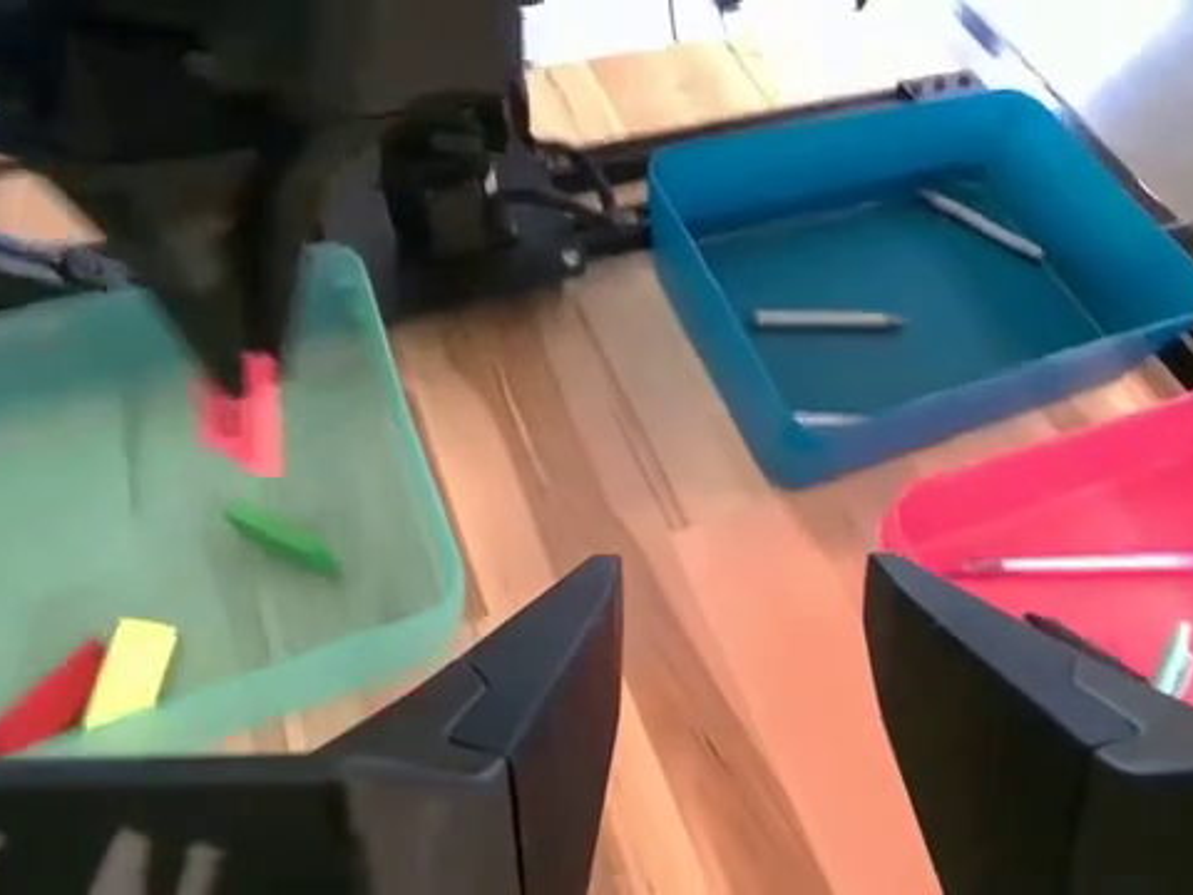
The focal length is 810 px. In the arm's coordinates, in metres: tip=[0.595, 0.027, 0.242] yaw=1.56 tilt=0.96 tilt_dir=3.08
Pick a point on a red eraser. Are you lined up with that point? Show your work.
Red eraser: at (247, 416)
Spot straight below the gripper: (660, 849)
Offset right in the image ≈ -0.127 m
Offset up in the image ≈ 0.089 m
Image right, in the arm's axes = (cos(yaw), sin(yaw)) = (cos(1.56), sin(1.56)) = (0.011, 1.000)
Image up, in the arm's axes = (-sin(yaw), cos(yaw)) = (-1.000, 0.011)
Move = offset right × image right + offset up × image up = -0.127 × (0.011, 1.000) + 0.089 × (-1.000, 0.011) = (-0.090, -0.126) m
New position = tip + move = (0.595, 0.027) + (-0.090, -0.126) = (0.505, -0.099) m
Distance to move = √((-0.090)² + (-0.126)²) = 0.155 m
Lined up (within 0.02 m)? 0.155 ≥ 0.02, so no
